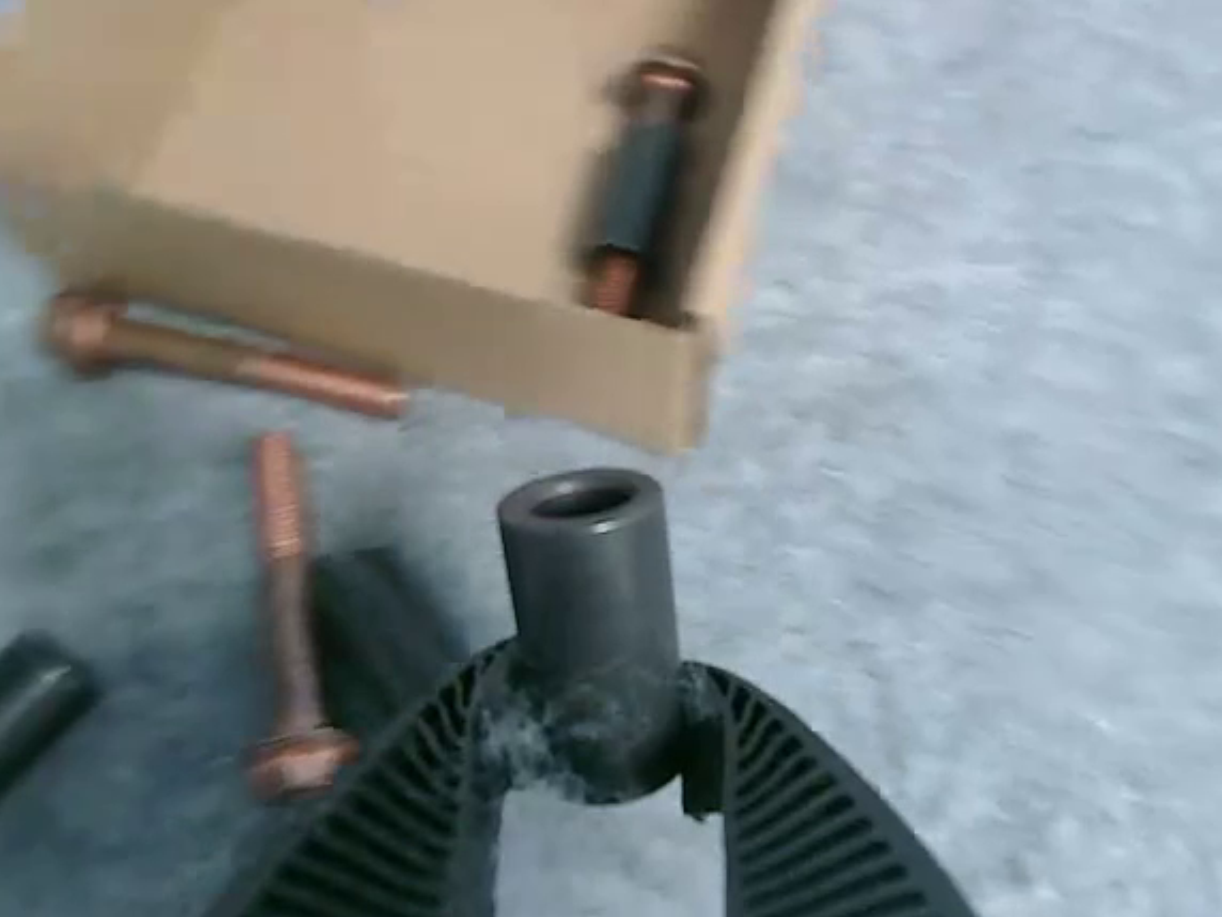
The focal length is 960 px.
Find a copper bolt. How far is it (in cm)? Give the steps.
Location: (92, 336)
Edges: (47, 326), (399, 414)
Apparent span = sqrt((399 - 47)^2 + (414 - 326)^2) = 363 px
True span: about 7.3 cm
Depth = focal length * true span / apparent span = 960 * 7.3 / 363 = 19.3 cm
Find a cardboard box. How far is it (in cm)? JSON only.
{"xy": [345, 165], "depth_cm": 23.2}
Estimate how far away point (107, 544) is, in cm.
19.6
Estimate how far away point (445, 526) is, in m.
0.200
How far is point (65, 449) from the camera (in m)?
0.203
